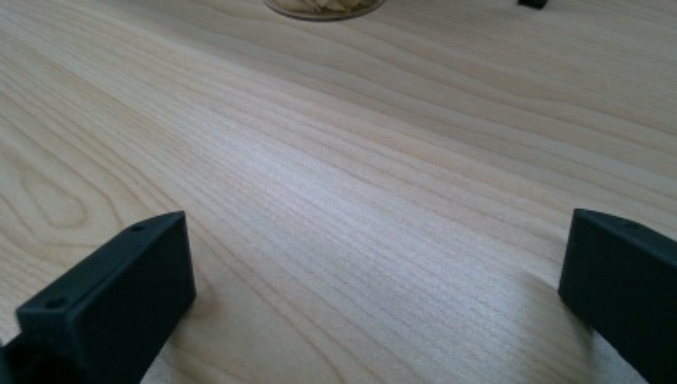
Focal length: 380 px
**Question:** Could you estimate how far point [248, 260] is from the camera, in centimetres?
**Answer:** about 10 centimetres

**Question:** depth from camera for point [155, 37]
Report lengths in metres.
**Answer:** about 0.16 metres

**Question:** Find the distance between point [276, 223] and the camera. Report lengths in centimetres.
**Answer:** about 10 centimetres

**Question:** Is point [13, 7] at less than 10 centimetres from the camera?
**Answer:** no

